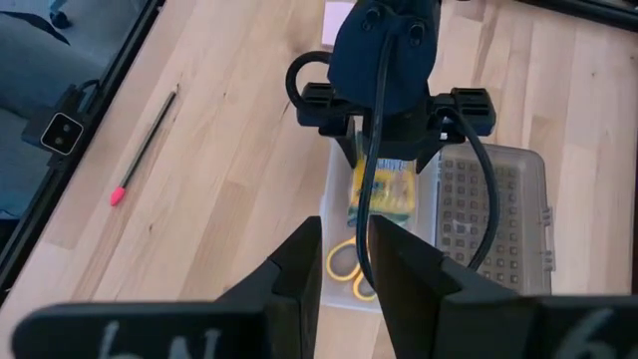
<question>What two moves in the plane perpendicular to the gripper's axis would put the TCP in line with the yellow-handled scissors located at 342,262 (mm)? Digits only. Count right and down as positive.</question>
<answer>21, 179</answer>
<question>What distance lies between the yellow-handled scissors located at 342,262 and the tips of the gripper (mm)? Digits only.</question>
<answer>299</answer>
